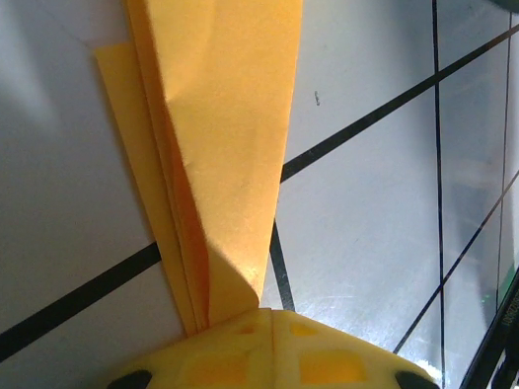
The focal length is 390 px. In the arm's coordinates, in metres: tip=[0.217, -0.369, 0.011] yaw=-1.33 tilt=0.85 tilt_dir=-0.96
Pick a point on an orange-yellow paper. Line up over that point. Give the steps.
Orange-yellow paper: at (214, 13)
Spot straight below the gripper: (258, 325)
Offset right in the picture ≈ -0.015 m
Offset up in the picture ≈ 0.070 m
Picture right, in the arm's axes = (cos(yaw), sin(yaw)) = (cos(-1.33), sin(-1.33)) = (0.238, -0.971)
Picture up, in the arm's axes = (-sin(yaw), cos(yaw)) = (0.971, 0.238)
Move = offset right × picture right + offset up × picture up = -0.015 × (0.238, -0.971) + 0.070 × (0.971, 0.238) = (0.064, 0.031) m
Goal = tip + move = (0.217, -0.369) + (0.064, 0.031) = (0.281, -0.338) m
Length of the move = √(0.064² + 0.031²) = 0.071 m
Lined up before the move (within 0.02 m)? 0.071 ≥ 0.02, so no
